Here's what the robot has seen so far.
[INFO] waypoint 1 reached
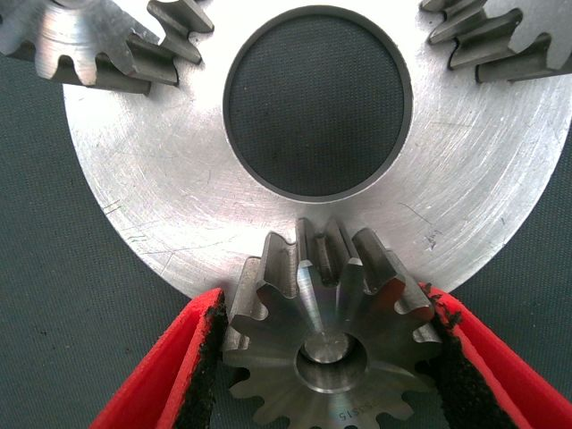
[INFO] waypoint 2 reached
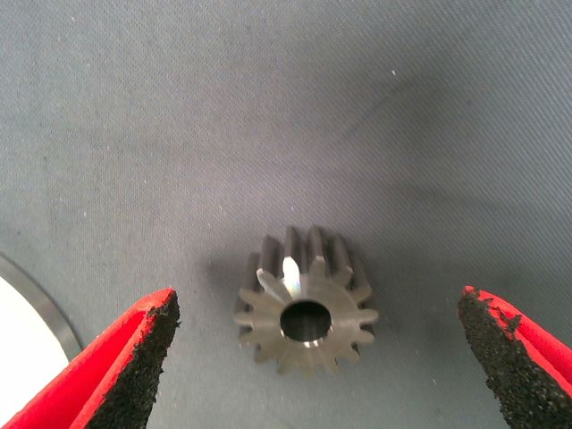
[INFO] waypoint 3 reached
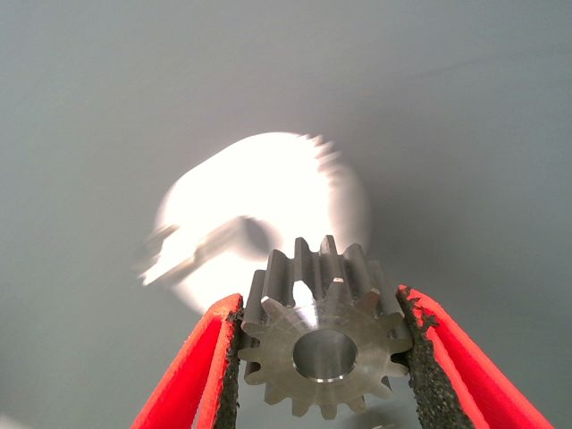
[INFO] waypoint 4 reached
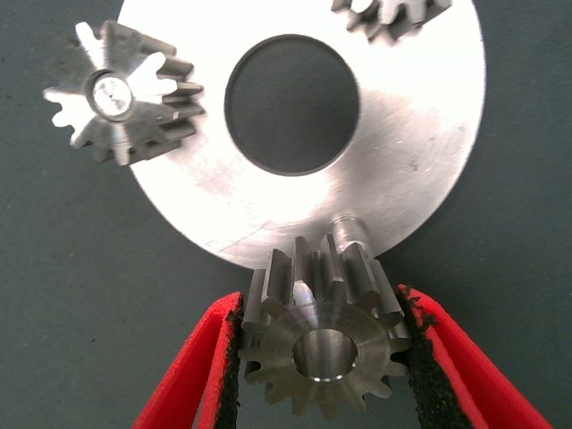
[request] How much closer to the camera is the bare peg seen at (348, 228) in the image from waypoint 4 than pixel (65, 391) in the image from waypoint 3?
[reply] 5.5 inches
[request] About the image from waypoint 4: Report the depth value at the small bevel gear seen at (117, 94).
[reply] 4.0 inches
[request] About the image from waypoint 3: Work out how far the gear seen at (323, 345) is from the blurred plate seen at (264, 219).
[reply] 6.2 inches
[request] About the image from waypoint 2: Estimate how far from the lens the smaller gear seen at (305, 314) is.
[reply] 4.4 inches
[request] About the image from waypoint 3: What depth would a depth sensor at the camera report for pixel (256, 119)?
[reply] 9.0 inches
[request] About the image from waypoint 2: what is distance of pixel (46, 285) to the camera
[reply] 4.9 inches
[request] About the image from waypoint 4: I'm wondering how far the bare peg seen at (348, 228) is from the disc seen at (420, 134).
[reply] 1.7 inches
